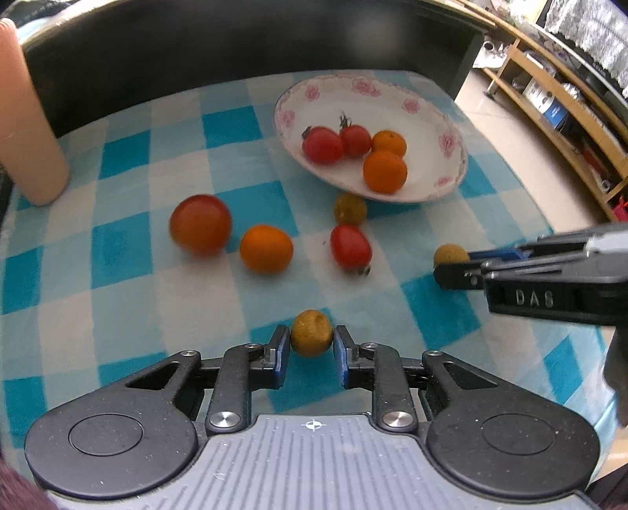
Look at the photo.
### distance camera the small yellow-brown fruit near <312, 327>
5.6 inches.

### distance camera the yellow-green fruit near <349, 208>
8.4 inches.

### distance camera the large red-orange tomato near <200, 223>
6.9 inches.

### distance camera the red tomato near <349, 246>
7.7 inches.

